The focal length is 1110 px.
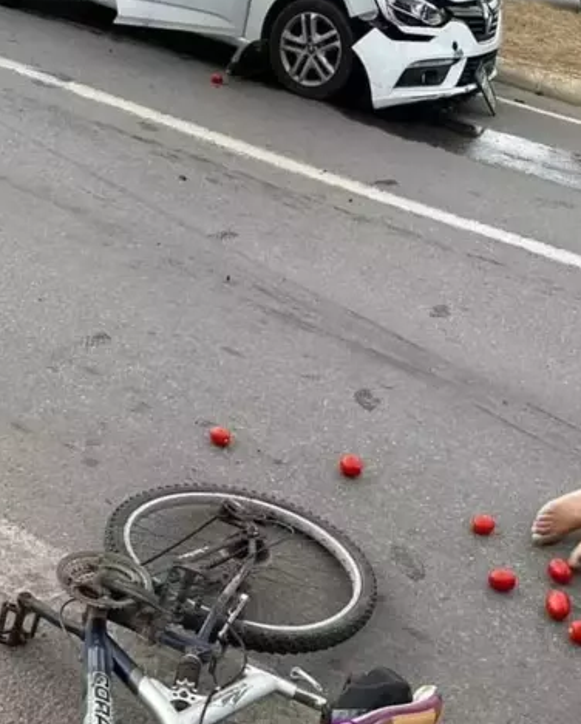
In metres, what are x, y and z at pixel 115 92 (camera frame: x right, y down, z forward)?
(-1.29, -1.98, 8.36)

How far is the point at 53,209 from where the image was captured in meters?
6.04

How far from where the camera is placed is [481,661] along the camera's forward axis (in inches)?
127

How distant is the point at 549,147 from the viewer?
29.7 feet

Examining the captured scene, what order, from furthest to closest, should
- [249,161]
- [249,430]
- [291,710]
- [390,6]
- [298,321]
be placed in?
[390,6] > [249,161] > [298,321] > [249,430] > [291,710]

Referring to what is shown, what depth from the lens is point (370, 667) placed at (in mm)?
3127

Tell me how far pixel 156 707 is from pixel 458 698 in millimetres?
1056

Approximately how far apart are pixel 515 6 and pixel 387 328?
35.5 ft

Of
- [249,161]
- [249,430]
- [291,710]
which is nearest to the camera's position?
[291,710]

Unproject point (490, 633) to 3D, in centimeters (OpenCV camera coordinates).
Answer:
(62, 84, 336)

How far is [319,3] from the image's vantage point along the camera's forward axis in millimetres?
8920

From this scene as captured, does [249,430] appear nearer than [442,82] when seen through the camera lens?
Yes

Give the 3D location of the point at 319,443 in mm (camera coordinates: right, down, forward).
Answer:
(110, 313, 4245)

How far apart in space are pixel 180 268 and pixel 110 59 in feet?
13.9

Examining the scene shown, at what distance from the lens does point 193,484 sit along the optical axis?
353 cm

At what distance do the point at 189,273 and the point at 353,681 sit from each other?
3162mm

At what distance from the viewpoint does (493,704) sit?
3.05m

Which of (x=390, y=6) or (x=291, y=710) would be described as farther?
(x=390, y=6)

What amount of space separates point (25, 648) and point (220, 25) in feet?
23.9

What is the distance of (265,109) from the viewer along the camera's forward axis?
8.58 meters

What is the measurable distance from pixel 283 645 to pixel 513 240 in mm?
4280

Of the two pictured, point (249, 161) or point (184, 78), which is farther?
point (184, 78)

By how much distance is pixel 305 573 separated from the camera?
3.33 meters
